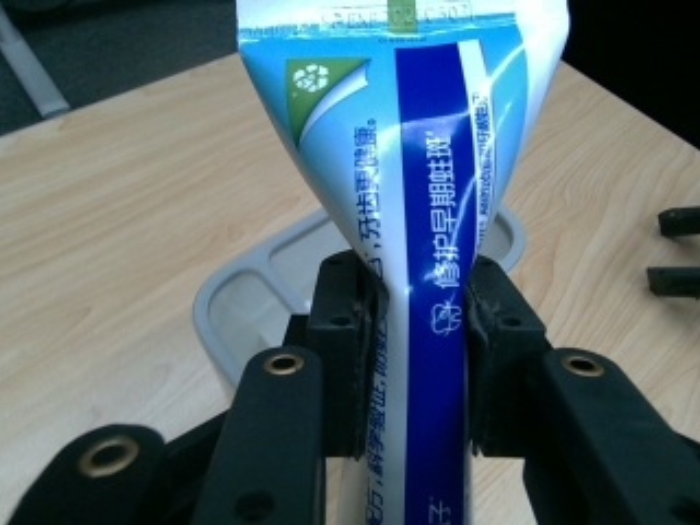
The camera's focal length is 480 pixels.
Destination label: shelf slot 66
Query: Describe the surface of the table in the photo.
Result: The table has a light wood-grain surface.
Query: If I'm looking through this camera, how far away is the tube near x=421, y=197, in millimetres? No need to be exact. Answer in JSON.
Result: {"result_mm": 82}
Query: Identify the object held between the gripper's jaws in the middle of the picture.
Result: It is a blue and white toothpaste tube.
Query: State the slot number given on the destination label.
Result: The destination label gives slot 66.
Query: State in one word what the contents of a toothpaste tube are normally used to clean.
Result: Teeth
